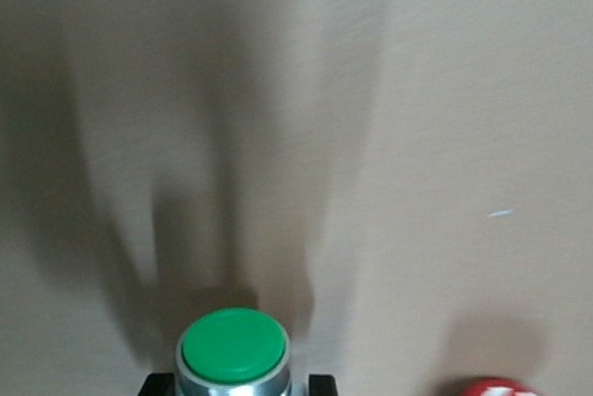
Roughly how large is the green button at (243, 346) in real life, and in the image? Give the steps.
Physical size ≈ 2.4 cm
Edges: (182, 346), (285, 346)
Apparent size = 285 - 182 = 103 px
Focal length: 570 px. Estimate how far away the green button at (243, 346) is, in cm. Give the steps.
Distance from the camera = focal length × physical size / apparent size = 570 × 2.4 / 103 = 13.3 cm
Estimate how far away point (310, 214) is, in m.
0.143
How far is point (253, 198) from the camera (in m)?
0.139
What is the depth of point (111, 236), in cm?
13.9
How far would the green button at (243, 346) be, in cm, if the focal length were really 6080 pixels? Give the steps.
Distance from the camera = focal length × physical size / apparent size = 6080 × 2.4 / 103 = 141.7 cm
